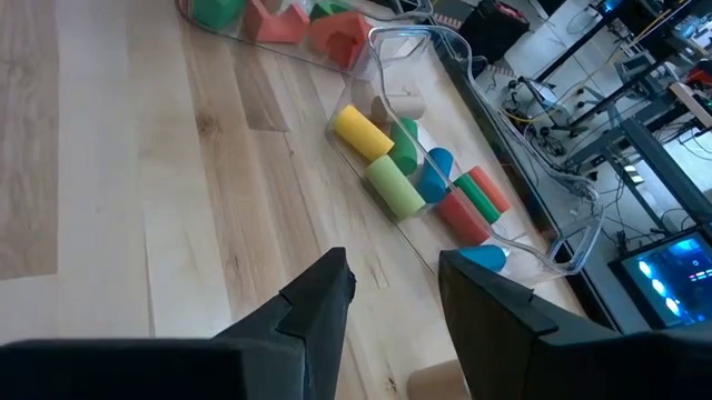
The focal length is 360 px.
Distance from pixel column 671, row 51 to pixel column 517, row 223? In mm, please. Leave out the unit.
2891

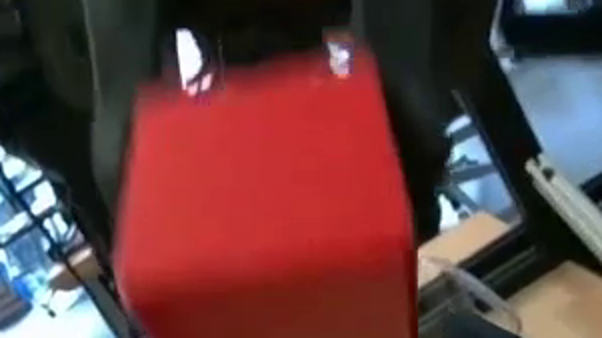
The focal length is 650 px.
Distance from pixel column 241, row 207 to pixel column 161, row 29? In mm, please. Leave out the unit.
43

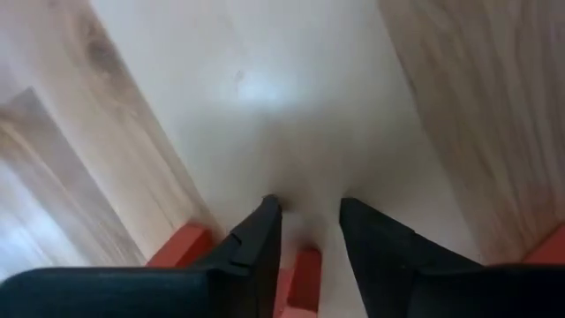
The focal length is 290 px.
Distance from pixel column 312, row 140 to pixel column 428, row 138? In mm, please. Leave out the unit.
34

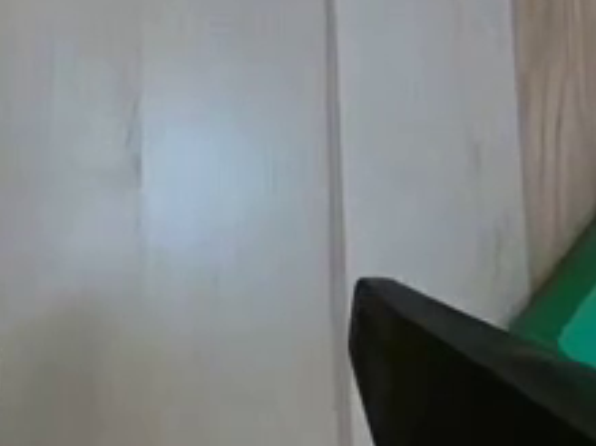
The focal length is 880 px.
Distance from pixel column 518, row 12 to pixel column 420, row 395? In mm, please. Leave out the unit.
139

